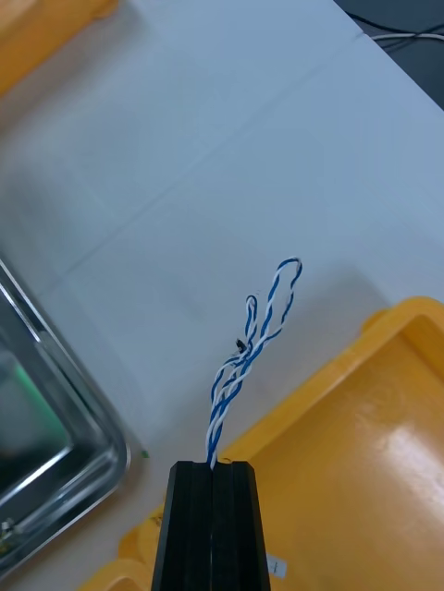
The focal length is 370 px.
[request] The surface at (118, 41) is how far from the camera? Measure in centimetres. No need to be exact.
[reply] 39 cm
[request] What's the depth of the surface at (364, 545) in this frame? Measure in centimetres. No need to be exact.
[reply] 33 cm
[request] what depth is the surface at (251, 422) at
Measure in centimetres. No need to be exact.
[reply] 35 cm
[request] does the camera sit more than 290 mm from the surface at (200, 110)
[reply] yes
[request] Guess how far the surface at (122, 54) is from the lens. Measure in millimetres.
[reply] 393 mm
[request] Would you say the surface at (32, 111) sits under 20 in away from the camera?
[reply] yes
